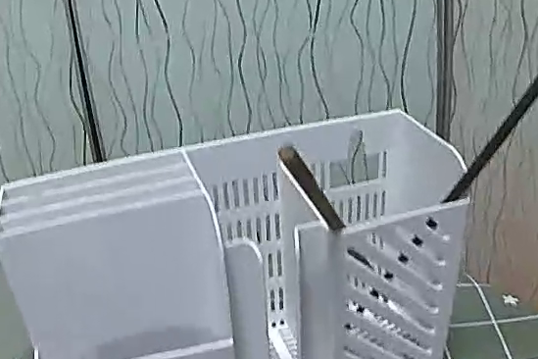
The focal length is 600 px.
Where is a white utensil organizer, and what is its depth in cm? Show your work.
Location: (204, 323)
Opposite edges: (35, 343), (462, 249)
Size in pixels = √((462 - 35)² + (343 - 249)²) = 437 px
Actual size ≈ 23.5 cm
Depth = focal length × actual size / size in pixels = 600 × 23.5 / 437 = 32.3 cm
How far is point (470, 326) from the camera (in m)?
0.452
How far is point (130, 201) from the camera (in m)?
0.291
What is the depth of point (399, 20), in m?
0.675
